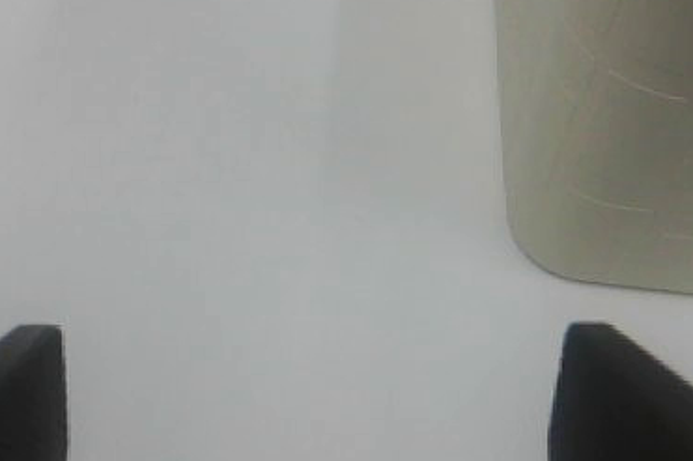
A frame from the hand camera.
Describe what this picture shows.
A plain, pale grey-white surface fills most of the view, with part of a beige-grey object with a rounded corner at the upper right and two dark gripper fingers at the bottom corners.
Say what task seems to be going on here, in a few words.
Unclear; the gripper is open and empty
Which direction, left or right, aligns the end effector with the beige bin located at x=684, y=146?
Right
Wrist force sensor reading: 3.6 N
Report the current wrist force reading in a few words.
3.6 N
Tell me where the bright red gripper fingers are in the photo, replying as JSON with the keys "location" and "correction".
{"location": "bottom left and bottom right corners", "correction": "The gripper fingers are black or dark grey, not bright red."}
